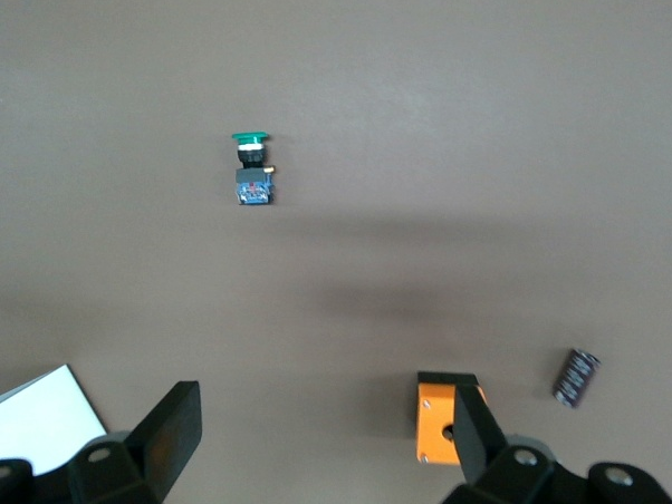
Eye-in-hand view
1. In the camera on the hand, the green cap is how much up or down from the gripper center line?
Around 13.0 centimetres up, I think.
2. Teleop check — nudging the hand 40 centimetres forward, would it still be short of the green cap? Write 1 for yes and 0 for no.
0
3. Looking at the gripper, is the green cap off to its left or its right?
Left, no doubt.
